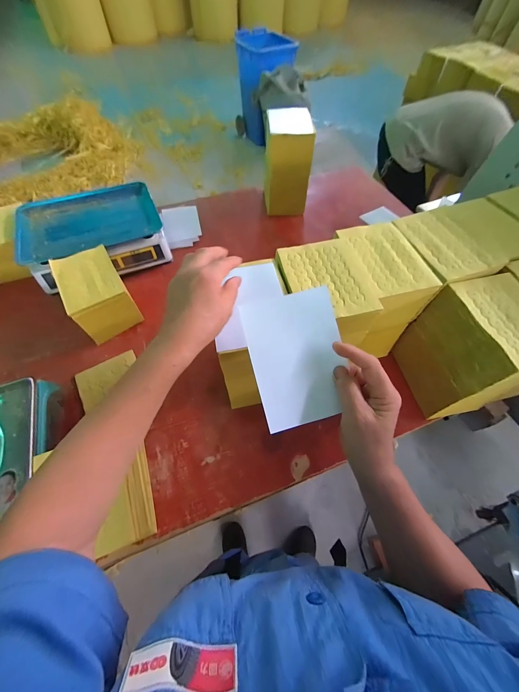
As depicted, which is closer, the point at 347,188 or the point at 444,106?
the point at 347,188

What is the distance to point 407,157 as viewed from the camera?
49.69 inches

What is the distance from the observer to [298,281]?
1.353 ft

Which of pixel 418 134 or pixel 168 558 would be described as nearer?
pixel 168 558

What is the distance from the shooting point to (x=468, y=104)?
108.9 cm

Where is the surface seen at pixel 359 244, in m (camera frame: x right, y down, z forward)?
(0.172, -0.174, 0.458)

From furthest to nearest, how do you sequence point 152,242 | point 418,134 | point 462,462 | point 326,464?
point 462,462, point 418,134, point 152,242, point 326,464

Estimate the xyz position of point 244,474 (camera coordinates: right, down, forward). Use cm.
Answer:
(-2.7, 23.0, 47.9)

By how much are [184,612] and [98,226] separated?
762mm

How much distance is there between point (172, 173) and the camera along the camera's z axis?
240.2 cm

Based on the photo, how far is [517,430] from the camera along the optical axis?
4.200 feet

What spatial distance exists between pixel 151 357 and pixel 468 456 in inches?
64.96

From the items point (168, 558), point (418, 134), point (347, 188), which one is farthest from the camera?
point (418, 134)

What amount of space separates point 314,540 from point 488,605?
3.286 feet

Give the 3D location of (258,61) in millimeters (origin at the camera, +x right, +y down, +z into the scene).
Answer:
(-4, -2132, 1999)

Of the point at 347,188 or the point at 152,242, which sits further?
the point at 347,188

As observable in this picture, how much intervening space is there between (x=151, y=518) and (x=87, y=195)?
0.811 m

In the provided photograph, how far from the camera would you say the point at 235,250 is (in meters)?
0.785

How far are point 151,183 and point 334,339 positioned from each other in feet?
8.583

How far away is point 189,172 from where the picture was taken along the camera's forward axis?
2400 mm

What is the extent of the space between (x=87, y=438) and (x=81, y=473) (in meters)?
0.031

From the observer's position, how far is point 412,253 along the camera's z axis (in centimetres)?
44.6

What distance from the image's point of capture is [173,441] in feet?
1.656
